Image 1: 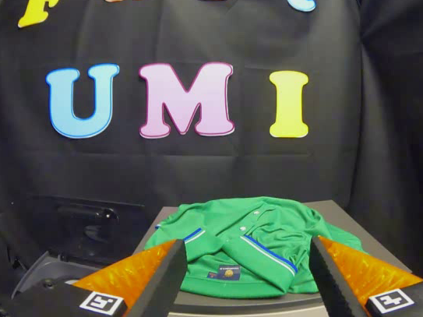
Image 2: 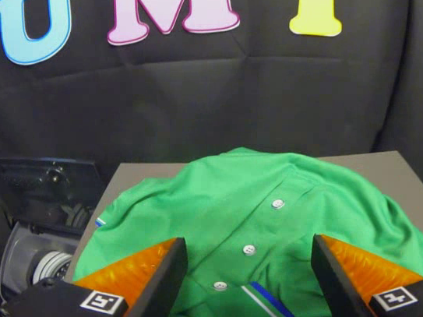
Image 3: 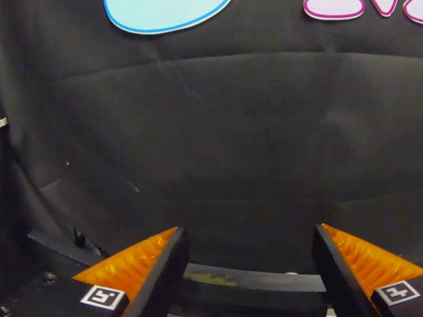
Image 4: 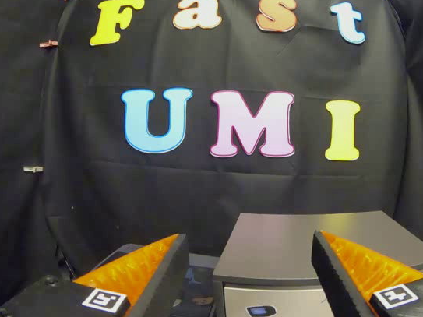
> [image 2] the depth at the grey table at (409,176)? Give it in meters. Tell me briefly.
It's roughly 0.224 meters from the lens.
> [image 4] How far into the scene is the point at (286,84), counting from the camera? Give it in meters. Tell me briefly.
It's 1.012 meters away.
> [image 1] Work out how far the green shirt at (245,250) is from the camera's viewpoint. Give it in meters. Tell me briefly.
Maybe 0.301 meters.
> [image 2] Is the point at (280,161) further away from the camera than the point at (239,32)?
no
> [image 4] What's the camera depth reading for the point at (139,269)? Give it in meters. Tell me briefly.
0.110 meters from the camera.
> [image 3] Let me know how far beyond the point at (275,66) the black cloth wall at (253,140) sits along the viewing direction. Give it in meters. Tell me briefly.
The black cloth wall at (253,140) is farther by 0.089 meters.
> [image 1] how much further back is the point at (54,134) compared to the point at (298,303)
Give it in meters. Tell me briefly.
About 0.654 meters.
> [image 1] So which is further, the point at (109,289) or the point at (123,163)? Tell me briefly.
the point at (123,163)
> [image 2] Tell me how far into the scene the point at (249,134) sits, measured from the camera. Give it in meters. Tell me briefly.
Depth: 0.771 meters.
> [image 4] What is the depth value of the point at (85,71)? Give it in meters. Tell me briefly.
Estimated at 1.098 meters.
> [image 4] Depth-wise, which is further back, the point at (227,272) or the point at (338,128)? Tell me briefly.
the point at (338,128)
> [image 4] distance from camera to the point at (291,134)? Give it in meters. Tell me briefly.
1.015 meters.
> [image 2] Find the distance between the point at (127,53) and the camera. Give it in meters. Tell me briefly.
That's 0.604 meters.
